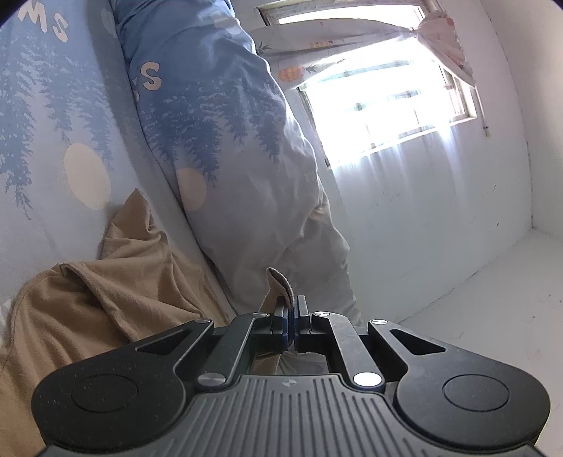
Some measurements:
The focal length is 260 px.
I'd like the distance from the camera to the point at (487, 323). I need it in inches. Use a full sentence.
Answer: Measured from the camera, the point at (487, 323) is 47.3 inches away.
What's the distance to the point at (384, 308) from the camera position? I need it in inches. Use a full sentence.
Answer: The point at (384, 308) sits 58.4 inches from the camera.
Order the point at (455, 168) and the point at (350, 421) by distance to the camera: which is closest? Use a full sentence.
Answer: The nearer to the camera, of the point at (455, 168) and the point at (350, 421), is the point at (350, 421).
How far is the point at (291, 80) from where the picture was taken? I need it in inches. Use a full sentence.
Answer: From the lens, the point at (291, 80) is about 38.6 inches away.
